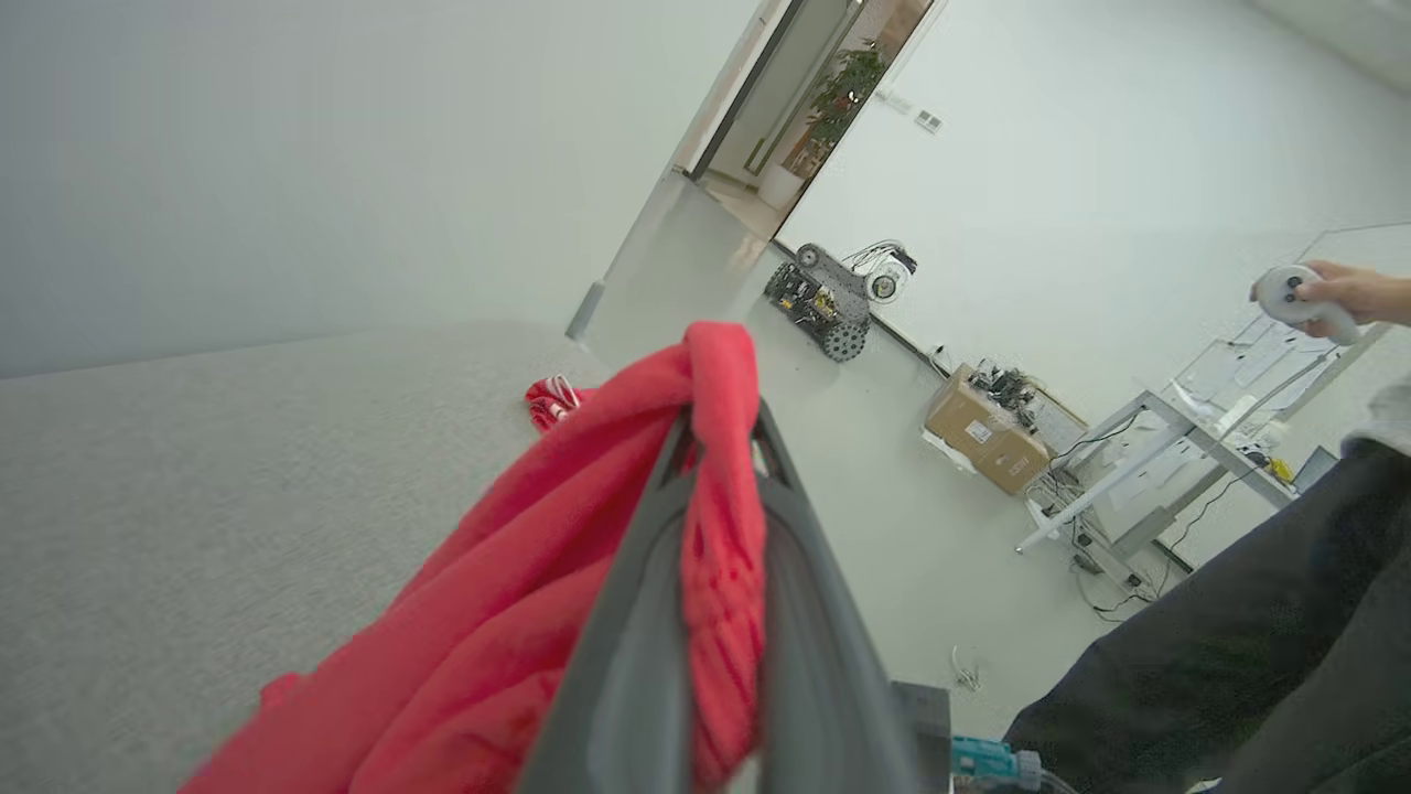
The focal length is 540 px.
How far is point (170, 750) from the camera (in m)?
0.206
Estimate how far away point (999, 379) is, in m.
3.133
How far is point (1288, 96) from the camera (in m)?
2.561
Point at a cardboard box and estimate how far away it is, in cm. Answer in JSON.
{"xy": [967, 420], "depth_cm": 278.3}
